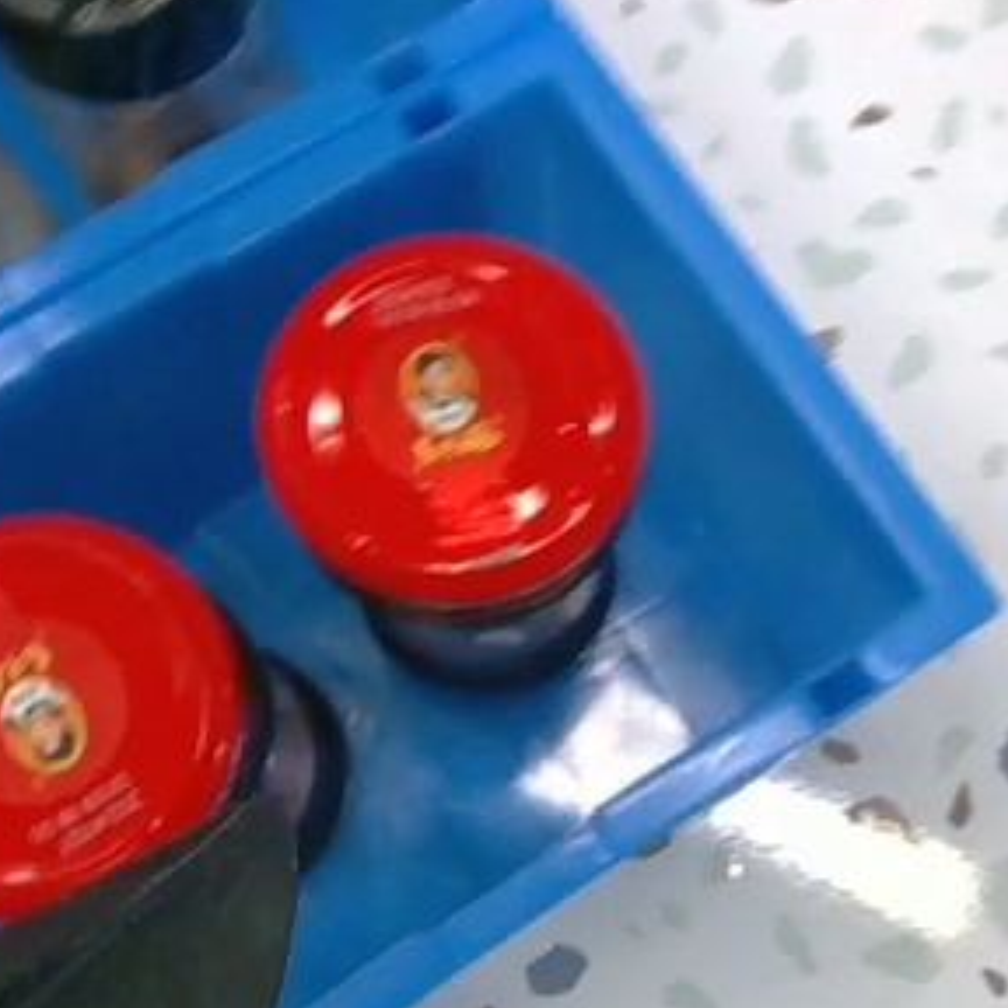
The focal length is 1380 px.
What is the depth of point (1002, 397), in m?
0.393
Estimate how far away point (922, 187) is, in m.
0.402
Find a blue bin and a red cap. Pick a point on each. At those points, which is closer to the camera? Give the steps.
Blue bin: at (82, 383), depth: about 26.9 cm
Red cap: at (453, 393), depth: about 23.3 cm
Comparison: 23.3 < 26.9
Closer to the camera: red cap
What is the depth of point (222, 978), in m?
0.129
